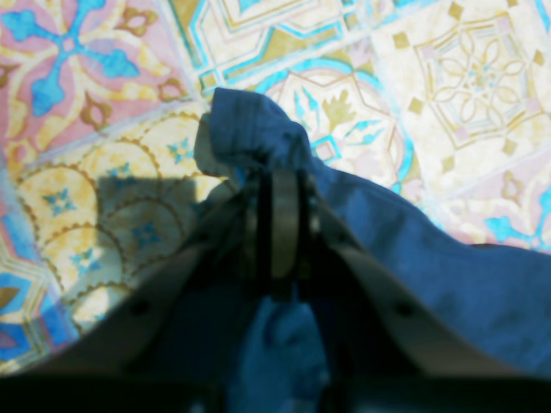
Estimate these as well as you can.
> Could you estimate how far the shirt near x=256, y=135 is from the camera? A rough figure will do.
130 millimeters
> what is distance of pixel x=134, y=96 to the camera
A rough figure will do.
138 millimeters
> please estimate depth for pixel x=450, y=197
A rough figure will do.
153 millimeters
